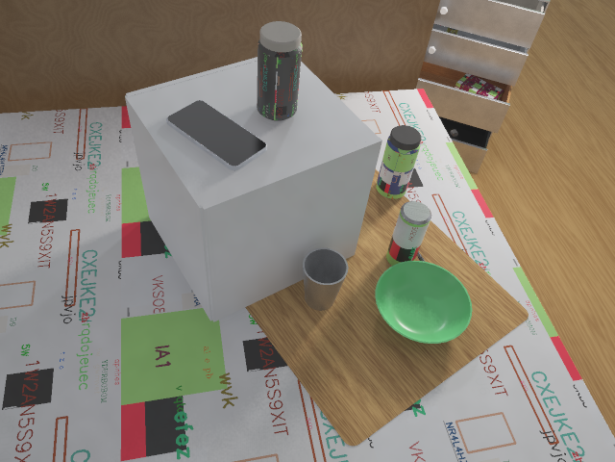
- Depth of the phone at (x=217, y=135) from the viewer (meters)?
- about 0.786m
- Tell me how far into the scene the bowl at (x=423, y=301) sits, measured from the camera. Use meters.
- about 0.974m
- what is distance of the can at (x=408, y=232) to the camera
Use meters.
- about 0.938m
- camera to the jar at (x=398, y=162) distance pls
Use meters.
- about 1.051m
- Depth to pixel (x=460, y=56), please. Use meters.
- about 2.149m
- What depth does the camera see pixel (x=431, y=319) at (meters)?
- about 0.953m
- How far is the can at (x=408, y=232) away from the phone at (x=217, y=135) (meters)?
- about 0.362m
